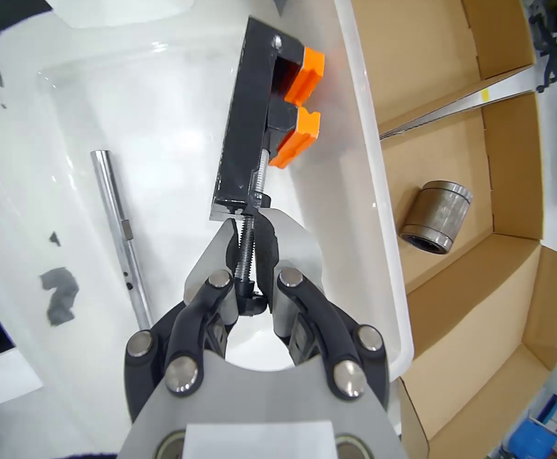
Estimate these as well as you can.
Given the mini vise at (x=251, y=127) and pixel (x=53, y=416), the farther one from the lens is pixel (x=53, y=416).
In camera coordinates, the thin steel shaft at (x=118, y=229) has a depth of 16.9 centimetres.
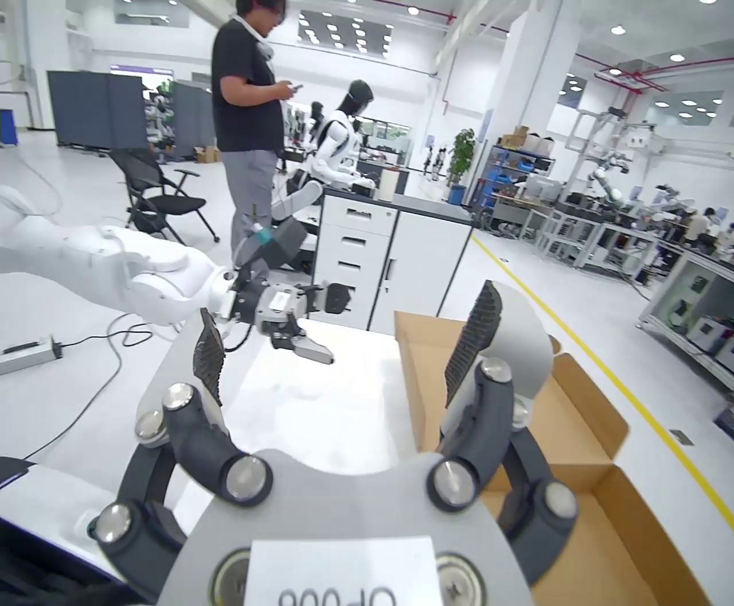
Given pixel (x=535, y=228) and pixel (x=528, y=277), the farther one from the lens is pixel (x=535, y=228).
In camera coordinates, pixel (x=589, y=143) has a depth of 410.2 centimetres.
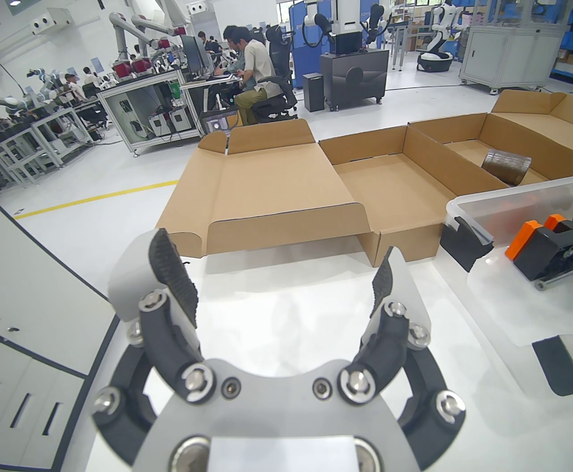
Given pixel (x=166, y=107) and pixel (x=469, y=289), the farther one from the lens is pixel (x=166, y=107).
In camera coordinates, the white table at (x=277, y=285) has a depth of 30.7 centimetres.
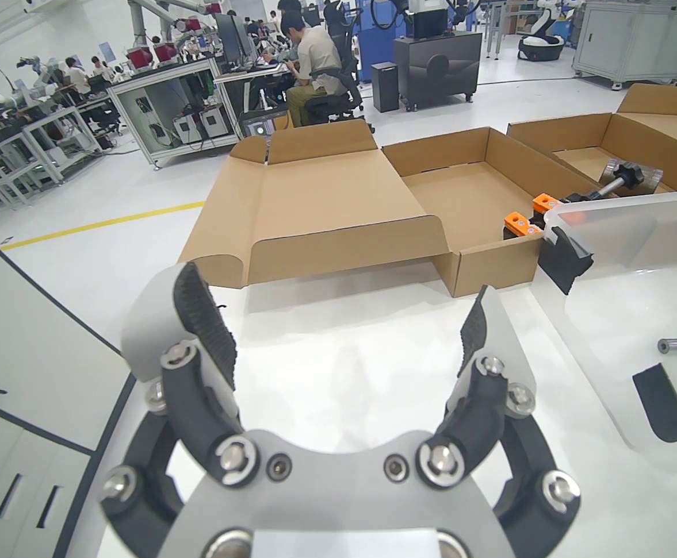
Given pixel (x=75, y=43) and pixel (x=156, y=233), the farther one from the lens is pixel (x=75, y=43).
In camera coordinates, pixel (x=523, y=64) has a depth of 390.4 centimetres.
